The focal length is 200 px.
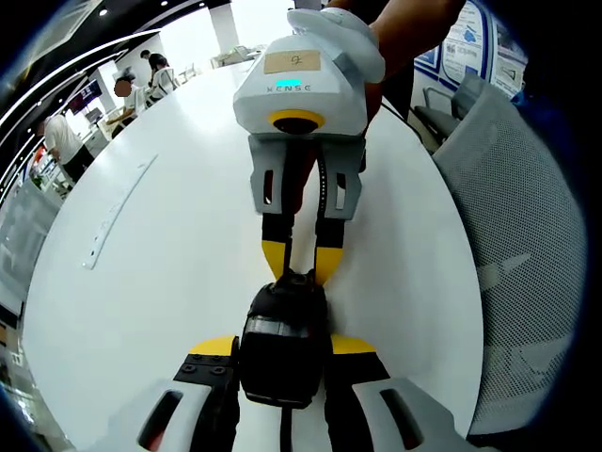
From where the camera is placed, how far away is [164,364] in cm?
14.6

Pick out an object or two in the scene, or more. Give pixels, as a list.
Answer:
- end hook (296, 279)

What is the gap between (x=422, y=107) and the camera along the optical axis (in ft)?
3.951

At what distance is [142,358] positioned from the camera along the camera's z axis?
0.487 ft

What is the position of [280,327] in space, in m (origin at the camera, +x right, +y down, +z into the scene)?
(-0.004, 0.040, 0.084)

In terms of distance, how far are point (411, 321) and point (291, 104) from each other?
19.5 cm

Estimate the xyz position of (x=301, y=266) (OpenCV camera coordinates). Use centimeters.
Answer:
(1.1, 2.7, 19.3)

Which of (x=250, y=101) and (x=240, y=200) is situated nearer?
(x=250, y=101)

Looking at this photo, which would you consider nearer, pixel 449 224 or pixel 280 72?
pixel 280 72

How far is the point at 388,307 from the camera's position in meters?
0.162

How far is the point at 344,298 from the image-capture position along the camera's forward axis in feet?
0.565

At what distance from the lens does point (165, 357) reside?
0.151 metres

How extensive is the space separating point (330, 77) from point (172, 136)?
51.3 centimetres

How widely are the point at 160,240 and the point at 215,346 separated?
203 millimetres

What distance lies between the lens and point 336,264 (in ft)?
0.527

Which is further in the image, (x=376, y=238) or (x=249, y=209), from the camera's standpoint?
(x=249, y=209)

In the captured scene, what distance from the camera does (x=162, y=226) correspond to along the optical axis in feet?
0.795

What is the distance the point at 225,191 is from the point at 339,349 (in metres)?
0.240
